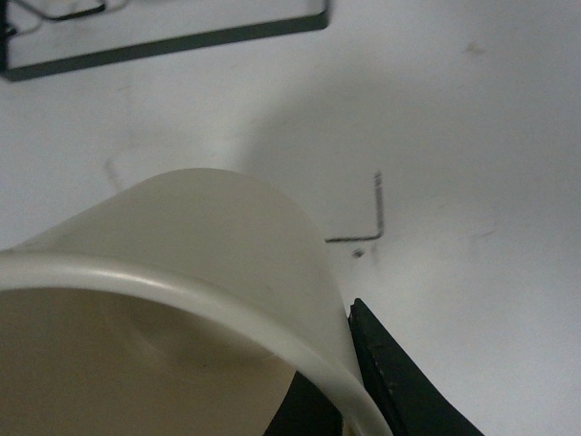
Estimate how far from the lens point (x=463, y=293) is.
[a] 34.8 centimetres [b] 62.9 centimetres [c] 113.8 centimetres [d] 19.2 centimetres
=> [d]
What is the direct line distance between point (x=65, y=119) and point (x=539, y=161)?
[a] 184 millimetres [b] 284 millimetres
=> [b]
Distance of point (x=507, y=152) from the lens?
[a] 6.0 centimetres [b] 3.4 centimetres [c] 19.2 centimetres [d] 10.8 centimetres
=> [c]
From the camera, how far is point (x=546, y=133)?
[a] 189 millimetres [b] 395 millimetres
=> [a]
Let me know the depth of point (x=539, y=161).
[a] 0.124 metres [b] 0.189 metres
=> [b]
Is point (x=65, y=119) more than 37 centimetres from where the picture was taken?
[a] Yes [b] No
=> [b]
